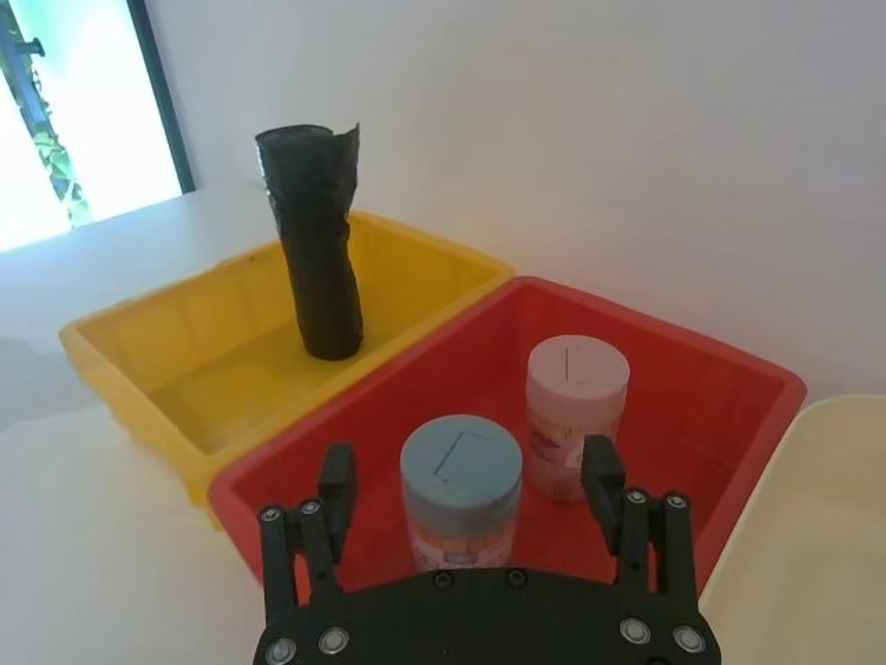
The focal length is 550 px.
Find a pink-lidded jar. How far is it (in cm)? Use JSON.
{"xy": [576, 380], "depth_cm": 26.0}
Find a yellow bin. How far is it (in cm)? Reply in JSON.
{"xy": [201, 367], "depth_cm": 39.5}
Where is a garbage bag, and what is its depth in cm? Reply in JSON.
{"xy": [309, 162], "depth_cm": 30.6}
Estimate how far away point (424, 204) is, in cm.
49.8
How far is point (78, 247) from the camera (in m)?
0.56
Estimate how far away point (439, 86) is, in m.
0.43
